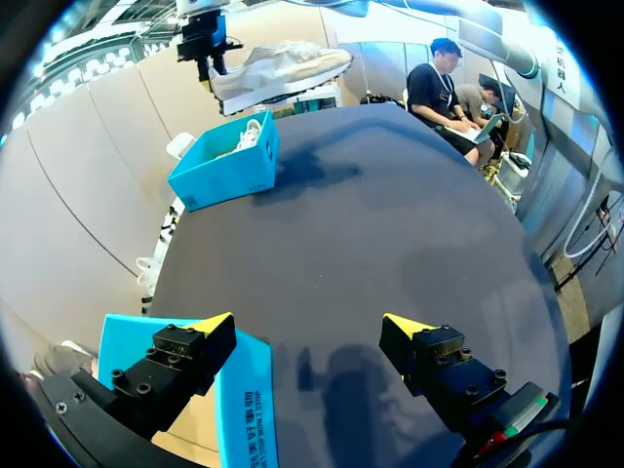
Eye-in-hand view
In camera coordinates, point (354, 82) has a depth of 1718 mm.
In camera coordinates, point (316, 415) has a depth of 218 mm.
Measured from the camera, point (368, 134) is 682 mm away.
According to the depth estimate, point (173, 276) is 433 mm from the camera.
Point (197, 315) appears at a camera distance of 356 mm.
